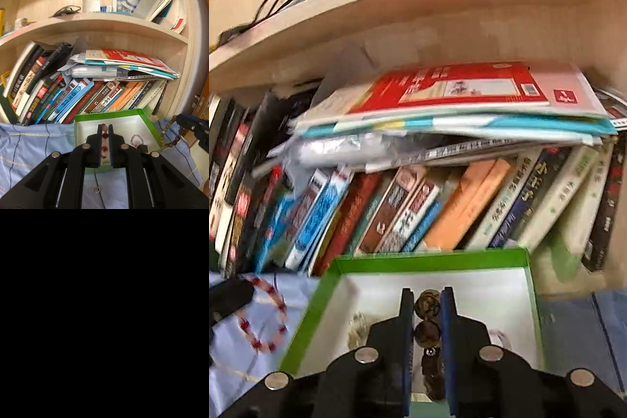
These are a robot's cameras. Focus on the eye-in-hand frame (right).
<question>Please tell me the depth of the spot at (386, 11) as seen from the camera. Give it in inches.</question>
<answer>11.9 in.</answer>
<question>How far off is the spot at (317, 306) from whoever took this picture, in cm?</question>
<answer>36.6 cm.</answer>
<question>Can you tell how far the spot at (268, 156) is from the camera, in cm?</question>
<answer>35.9 cm.</answer>
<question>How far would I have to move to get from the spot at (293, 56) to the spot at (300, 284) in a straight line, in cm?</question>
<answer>41.5 cm.</answer>
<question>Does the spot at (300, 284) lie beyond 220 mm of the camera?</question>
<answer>Yes.</answer>
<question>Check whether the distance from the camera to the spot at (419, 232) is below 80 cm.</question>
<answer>Yes.</answer>
